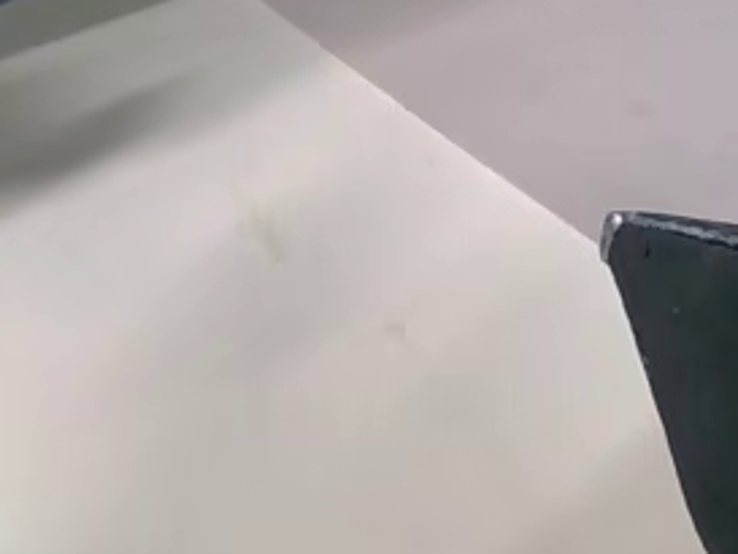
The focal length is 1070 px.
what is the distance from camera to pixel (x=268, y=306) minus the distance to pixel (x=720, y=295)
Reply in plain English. In this image, pixel (x=268, y=306) is behind pixel (x=720, y=295) by roughly 0.216 m.
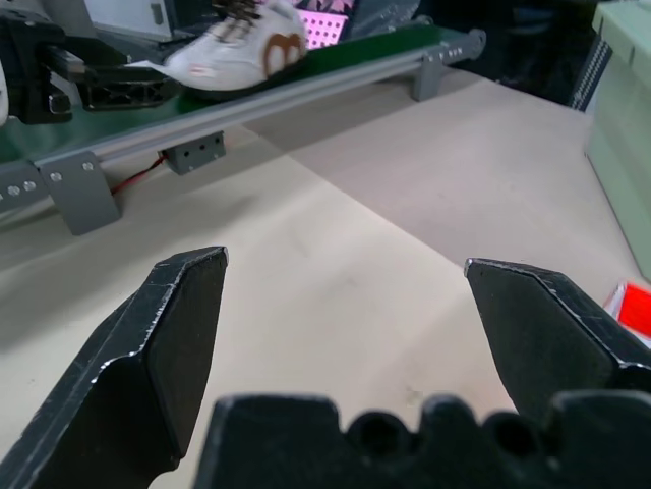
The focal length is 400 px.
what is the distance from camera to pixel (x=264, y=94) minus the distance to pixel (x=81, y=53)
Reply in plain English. In this image, pixel (x=264, y=94) is behind pixel (x=81, y=53) by roughly 0.136 m.
